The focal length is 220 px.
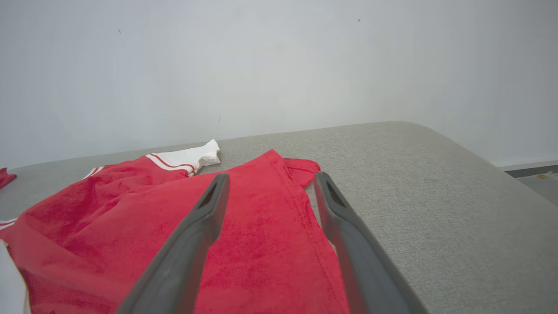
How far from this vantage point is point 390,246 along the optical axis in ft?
0.649

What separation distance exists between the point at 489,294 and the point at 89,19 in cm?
83.8

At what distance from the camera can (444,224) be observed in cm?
21.3

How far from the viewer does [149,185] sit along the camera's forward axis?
0.278 metres

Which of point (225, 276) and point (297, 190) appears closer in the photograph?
point (225, 276)

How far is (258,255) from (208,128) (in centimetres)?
50.6

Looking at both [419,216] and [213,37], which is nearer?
[419,216]

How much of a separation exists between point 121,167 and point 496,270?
0.467 m

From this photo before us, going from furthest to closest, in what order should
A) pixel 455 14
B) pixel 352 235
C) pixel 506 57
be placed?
pixel 506 57 > pixel 455 14 > pixel 352 235

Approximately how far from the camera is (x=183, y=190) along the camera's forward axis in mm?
247

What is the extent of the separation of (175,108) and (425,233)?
627 millimetres

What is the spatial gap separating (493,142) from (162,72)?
1009mm

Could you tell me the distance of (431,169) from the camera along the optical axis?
291 millimetres

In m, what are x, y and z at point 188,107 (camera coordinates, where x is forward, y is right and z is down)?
(0.588, -0.255, -0.184)

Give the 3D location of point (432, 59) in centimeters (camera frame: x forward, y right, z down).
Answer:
(54.2, 39.7, -29.5)

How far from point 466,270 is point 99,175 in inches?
17.36

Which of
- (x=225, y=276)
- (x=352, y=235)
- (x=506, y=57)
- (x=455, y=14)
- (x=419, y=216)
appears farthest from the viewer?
(x=506, y=57)

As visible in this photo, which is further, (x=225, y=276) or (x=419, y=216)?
(x=419, y=216)

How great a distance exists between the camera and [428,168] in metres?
0.293

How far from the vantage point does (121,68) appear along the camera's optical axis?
0.535m

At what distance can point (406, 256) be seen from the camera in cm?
18.8

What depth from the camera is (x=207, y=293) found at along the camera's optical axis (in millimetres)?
175

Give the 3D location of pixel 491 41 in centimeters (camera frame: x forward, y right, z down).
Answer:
(52.0, 55.0, -34.1)
